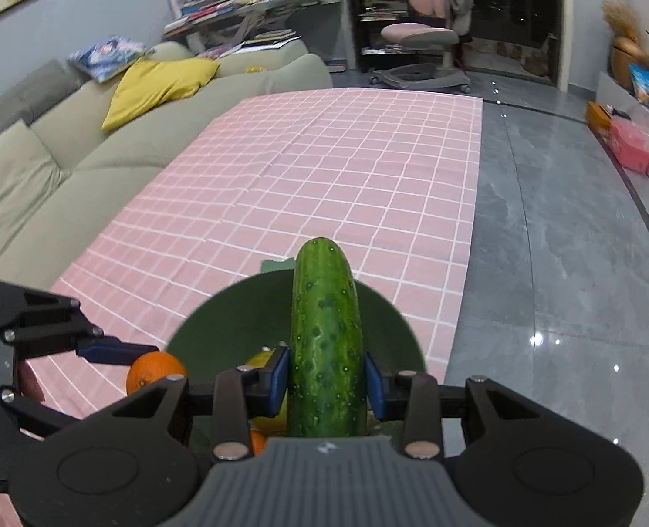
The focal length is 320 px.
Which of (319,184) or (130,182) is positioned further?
(130,182)

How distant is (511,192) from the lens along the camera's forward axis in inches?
40.84

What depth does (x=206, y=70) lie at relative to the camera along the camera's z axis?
1.165 meters

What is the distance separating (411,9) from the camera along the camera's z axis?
1.737 m

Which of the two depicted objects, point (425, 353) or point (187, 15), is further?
point (187, 15)

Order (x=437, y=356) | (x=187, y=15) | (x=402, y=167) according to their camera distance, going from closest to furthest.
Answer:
(x=437, y=356)
(x=402, y=167)
(x=187, y=15)

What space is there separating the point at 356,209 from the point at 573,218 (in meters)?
0.962

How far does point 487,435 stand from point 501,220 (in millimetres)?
1054

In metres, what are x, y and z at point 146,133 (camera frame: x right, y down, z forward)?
(-0.564, -0.419, 0.867)

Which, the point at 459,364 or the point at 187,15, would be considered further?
the point at 187,15

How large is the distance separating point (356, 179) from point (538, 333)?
0.594 meters

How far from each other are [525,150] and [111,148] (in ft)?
5.473

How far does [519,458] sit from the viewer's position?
0.149 feet

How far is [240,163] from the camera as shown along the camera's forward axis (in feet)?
1.923

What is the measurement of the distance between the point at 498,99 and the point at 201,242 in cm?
203.0

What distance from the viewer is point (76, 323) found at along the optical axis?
0.516ft

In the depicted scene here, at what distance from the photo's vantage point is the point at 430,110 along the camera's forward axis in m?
0.629

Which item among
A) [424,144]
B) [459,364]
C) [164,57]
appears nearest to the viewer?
[424,144]

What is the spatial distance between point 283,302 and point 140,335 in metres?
0.208

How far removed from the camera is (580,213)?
0.912 m

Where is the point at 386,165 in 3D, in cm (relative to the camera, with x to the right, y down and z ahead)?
(9.7, -15.5, 49.4)

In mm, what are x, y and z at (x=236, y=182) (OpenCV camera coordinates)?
(-150, -140, 534)

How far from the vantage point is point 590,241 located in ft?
2.689
